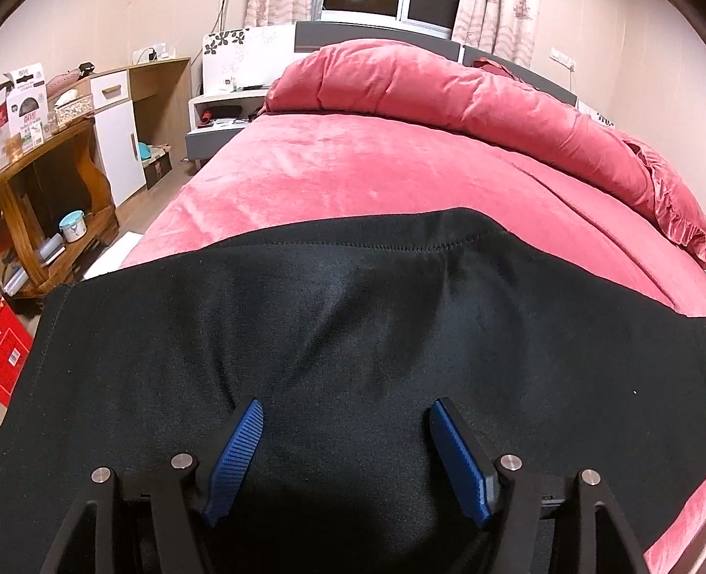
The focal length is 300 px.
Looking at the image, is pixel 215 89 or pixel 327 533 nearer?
pixel 327 533

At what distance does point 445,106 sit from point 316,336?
63.0 centimetres

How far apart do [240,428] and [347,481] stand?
4.1cm

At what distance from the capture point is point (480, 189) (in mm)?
331

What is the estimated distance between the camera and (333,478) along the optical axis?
3.50 inches

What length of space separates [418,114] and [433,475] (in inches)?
26.56

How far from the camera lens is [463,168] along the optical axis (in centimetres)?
37.9

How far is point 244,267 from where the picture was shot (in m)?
0.148

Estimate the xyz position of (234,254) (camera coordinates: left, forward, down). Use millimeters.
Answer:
(64, 155, -19)

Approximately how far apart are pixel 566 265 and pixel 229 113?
181.7cm

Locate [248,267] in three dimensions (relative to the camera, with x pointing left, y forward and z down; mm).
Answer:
(53, 148, -11)

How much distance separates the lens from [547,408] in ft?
0.367

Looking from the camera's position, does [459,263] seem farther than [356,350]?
Yes

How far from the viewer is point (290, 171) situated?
0.319m

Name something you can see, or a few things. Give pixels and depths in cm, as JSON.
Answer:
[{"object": "pink bed", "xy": [353, 174], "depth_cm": 31.4}, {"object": "black pants", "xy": [353, 321], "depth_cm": 13.5}]

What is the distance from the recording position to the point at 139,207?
1185mm

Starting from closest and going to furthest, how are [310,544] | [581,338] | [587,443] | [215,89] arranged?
[310,544], [587,443], [581,338], [215,89]

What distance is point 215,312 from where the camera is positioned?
0.129 metres
